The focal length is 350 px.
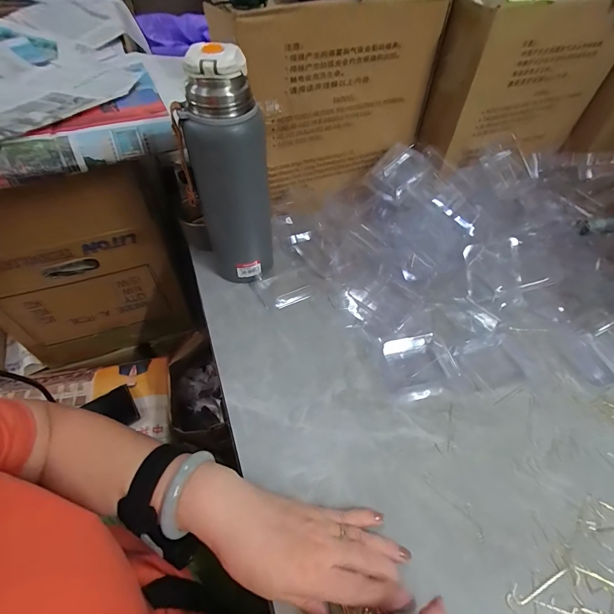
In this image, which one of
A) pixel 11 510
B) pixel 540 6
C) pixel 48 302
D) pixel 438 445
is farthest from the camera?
pixel 48 302

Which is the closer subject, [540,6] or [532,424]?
[532,424]

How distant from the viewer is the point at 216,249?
523mm

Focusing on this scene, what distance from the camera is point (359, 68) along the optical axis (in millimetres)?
459

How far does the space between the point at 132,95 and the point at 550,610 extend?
695 millimetres

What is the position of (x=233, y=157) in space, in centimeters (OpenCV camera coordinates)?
(-7.9, -16.0, 37.9)

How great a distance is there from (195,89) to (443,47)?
367 millimetres

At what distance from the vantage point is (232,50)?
1.016 feet

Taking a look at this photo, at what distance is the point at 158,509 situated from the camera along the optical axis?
283mm

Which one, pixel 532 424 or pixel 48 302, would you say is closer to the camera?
pixel 532 424

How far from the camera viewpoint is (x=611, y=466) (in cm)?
36.2

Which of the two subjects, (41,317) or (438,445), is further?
(41,317)

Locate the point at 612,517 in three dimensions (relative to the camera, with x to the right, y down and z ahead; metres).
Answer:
(0.287, 0.198, 0.332)

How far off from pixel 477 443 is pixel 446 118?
445 mm

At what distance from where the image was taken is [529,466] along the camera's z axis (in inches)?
13.96

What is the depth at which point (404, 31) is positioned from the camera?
1.461 ft

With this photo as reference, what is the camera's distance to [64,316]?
0.68m

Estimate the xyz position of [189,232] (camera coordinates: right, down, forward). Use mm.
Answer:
(-168, -107, 507)

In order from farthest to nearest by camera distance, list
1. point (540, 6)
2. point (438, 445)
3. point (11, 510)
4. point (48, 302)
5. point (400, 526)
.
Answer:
point (48, 302) > point (540, 6) > point (438, 445) > point (400, 526) > point (11, 510)

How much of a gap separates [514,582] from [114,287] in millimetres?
700

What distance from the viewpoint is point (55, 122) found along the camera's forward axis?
0.41 metres

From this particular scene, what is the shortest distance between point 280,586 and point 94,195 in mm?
526

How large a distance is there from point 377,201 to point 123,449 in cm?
45.6
